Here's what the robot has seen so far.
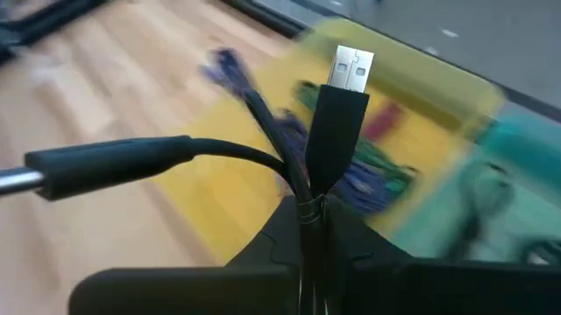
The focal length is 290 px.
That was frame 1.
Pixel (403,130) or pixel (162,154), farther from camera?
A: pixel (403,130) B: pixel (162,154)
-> A
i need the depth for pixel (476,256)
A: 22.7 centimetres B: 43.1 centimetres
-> A
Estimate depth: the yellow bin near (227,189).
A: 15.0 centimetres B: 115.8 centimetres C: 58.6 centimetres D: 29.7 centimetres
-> D
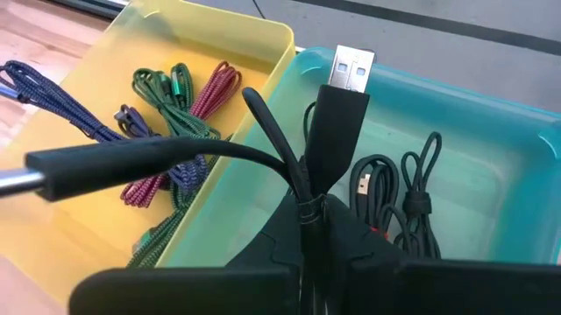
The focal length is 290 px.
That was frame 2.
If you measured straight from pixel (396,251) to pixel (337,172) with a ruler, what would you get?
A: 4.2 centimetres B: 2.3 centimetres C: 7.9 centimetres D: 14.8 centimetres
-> A
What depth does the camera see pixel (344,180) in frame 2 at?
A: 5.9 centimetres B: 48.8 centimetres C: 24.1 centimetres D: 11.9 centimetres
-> C
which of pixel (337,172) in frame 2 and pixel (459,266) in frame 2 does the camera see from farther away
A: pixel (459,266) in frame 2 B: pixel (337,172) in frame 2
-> B
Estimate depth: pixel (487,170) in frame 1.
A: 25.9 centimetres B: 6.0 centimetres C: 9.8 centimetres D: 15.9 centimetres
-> A
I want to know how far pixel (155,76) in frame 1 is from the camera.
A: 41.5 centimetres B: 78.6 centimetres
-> A
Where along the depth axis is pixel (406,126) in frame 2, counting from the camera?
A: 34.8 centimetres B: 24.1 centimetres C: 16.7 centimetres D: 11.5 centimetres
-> B
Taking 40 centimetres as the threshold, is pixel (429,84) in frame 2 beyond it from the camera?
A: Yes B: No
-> B
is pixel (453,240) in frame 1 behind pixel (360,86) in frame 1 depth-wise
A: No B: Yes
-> B
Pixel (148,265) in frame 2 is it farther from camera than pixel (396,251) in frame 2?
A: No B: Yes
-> B
